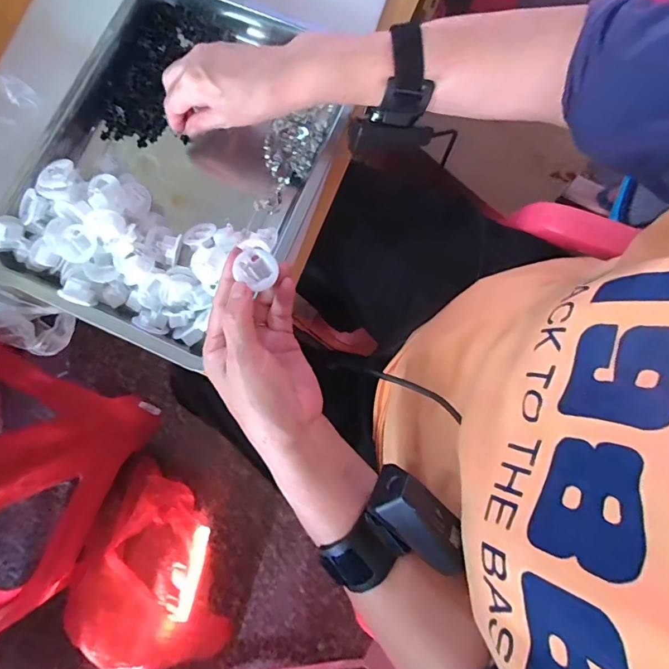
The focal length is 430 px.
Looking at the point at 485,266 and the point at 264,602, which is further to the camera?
the point at 264,602

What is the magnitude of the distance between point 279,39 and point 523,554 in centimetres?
48.8

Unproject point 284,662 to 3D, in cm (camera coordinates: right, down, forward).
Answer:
(-12.6, 71.7, 108.4)

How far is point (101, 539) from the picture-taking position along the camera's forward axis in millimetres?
892

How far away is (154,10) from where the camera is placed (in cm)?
41.1

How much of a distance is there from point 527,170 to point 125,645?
3.801 ft

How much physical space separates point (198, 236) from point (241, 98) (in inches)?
5.58

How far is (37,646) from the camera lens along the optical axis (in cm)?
125.9

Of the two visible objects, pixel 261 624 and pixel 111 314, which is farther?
pixel 261 624

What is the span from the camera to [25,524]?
105.4 cm

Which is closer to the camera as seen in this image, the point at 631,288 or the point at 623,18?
the point at 631,288

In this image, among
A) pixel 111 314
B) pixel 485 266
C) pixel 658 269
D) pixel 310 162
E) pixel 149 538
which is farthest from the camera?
pixel 149 538

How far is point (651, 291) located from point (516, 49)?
0.202m

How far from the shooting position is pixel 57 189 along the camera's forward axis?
36.3cm

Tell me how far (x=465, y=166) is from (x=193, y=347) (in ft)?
1.901

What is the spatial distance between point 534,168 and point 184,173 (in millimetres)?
576

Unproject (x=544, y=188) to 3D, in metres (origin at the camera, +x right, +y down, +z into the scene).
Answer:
(0.344, -0.251, 0.734)

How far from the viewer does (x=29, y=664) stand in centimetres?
121.6

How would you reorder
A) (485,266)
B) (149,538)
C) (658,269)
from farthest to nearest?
1. (149,538)
2. (485,266)
3. (658,269)

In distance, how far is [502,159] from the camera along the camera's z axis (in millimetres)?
725

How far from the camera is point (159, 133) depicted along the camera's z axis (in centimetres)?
42.4

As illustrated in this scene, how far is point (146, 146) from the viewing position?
0.425 meters

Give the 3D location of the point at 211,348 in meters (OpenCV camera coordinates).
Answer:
(-0.096, 0.008, 0.326)
